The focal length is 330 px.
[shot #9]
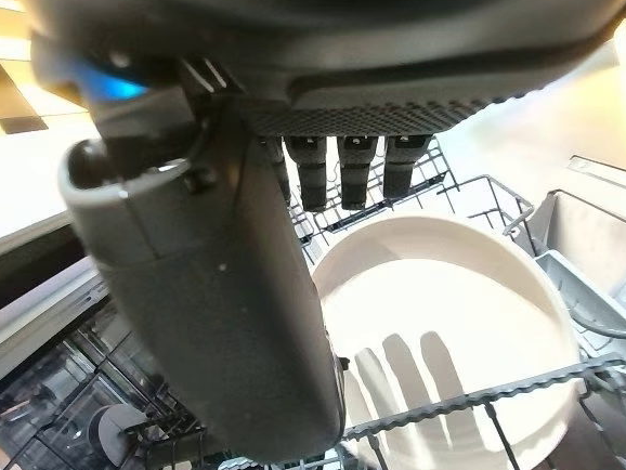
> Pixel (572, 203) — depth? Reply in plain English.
Estimated at 42.1 cm.
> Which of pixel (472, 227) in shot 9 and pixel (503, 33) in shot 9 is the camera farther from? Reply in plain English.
Pixel (472, 227) in shot 9 sits farther back.
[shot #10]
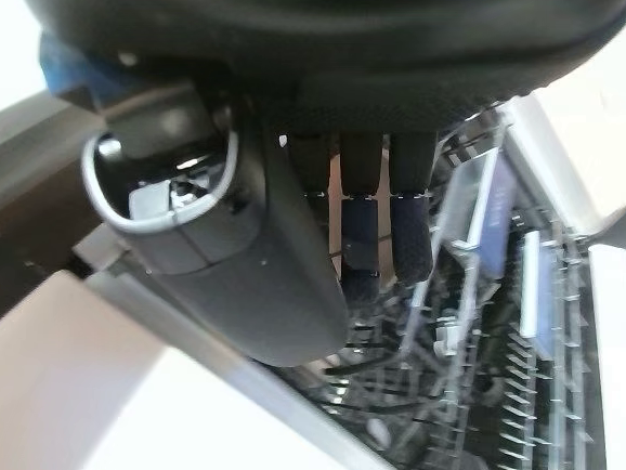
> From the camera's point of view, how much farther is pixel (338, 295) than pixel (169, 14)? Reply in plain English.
Pixel (338, 295) is 5.2 cm farther back.
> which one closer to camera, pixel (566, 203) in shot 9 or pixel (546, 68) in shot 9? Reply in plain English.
I'd say pixel (546, 68) in shot 9.
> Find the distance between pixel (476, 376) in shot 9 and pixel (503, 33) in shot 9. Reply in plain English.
That's roughly 24.5 cm.
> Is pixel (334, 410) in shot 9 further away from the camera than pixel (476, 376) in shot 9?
no
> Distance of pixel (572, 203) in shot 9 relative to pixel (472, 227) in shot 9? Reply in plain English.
Roughly 29.7 cm in a straight line.
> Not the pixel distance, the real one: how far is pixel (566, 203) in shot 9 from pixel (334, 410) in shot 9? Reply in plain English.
Just about 48.5 cm.
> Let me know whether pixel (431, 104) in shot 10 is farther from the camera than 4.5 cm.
yes
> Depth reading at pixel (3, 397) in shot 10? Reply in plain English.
That's 8.3 cm.
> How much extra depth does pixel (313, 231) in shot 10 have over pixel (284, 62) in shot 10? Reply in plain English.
Estimated 3.1 cm.
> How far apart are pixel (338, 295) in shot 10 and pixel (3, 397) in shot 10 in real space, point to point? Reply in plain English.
About 9.0 cm, straight-line.
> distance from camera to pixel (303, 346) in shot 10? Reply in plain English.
Roughly 9.3 cm from the viewpoint.
